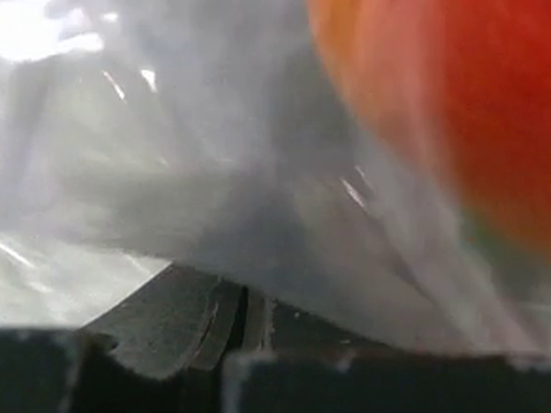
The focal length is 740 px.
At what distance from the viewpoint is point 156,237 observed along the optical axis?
0.173 meters

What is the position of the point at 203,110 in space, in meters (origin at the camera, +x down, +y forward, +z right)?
(-0.019, 0.144, -0.014)

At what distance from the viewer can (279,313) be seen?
0.290 ft

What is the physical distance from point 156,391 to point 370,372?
0.051ft

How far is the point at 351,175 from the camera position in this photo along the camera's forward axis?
0.497 feet

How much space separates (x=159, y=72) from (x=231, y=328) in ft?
0.224

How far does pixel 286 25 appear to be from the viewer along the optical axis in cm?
12.9

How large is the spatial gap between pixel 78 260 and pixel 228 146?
56 mm

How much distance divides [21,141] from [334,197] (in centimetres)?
6.6

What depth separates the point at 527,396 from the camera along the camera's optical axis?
0.033 m

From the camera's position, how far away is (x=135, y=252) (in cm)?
17.8

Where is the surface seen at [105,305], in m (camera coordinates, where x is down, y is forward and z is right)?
(0.025, 0.196, -0.044)

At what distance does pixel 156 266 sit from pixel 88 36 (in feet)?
0.217

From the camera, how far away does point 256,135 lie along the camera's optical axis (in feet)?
0.483

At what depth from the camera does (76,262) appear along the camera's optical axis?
18.3 cm

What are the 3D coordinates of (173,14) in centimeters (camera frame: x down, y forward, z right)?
(-3.4, 12.8, -1.8)

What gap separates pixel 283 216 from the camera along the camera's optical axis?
138 mm

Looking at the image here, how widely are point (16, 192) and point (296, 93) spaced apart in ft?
0.228
